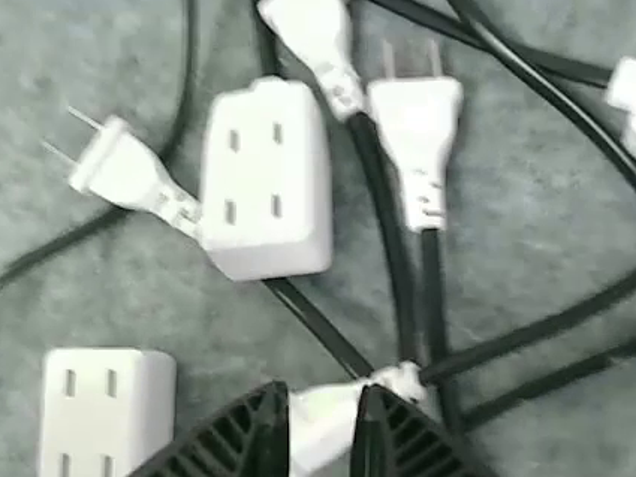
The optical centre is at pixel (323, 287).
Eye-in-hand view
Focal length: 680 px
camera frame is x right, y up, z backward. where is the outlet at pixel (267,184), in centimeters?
[-1.5, 2.7, -17.0]

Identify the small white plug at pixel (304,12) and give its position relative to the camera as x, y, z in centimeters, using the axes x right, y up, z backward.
[-0.6, 7.8, -19.0]

